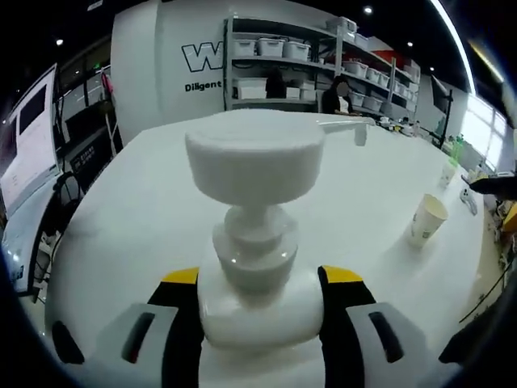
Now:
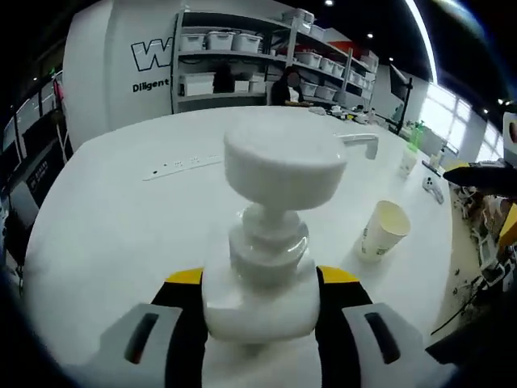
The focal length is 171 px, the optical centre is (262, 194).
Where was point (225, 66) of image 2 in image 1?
[277, 72]
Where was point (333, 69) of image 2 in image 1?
[379, 80]
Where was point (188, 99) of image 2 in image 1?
[242, 101]
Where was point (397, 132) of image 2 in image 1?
[440, 146]
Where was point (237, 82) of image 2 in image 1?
[288, 89]
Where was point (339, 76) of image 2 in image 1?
[385, 86]
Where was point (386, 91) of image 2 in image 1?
[429, 103]
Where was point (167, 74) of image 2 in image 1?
[220, 77]
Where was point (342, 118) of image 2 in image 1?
[390, 129]
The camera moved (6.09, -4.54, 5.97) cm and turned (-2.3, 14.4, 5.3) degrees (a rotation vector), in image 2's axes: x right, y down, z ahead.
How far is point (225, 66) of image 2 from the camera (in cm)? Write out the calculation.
In image 1: (277, 72)
Lens distortion: too large to triangulate
Depth by eye: about 206.6 cm
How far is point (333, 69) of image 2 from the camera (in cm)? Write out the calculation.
In image 1: (379, 80)
Lens distortion: too large to triangulate
Depth by eye: about 242.6 cm
